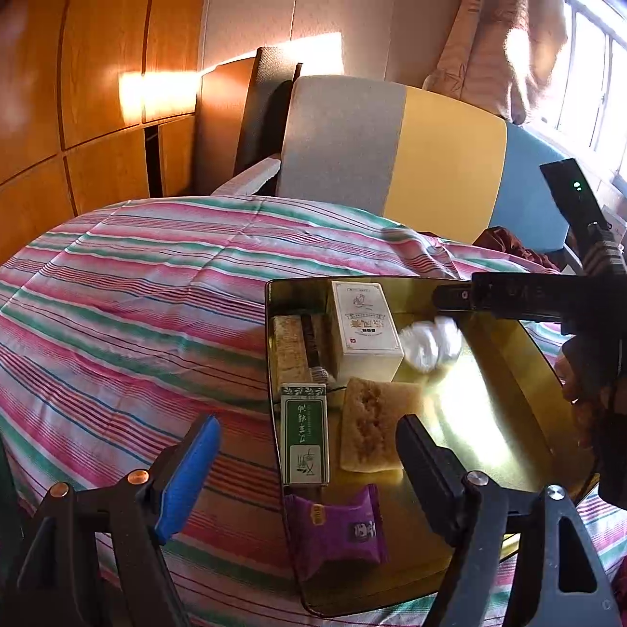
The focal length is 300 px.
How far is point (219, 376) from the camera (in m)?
0.259
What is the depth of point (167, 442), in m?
0.206
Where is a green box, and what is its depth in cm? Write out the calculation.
Location: (305, 434)
Edges: (279, 435), (327, 433)
Size in pixels = √((327 - 279)² + (435 - 433)²) = 48 px
True size ≈ 3.1 cm
Distance from the camera = focal length × true size / size in pixels = 300 × 3.1 / 48 = 19.4 cm
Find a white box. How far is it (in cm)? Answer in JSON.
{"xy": [364, 328], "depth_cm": 24.2}
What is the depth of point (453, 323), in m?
0.266
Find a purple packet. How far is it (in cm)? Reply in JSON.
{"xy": [338, 531], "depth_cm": 14.3}
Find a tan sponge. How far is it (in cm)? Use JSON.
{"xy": [376, 425], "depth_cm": 19.8}
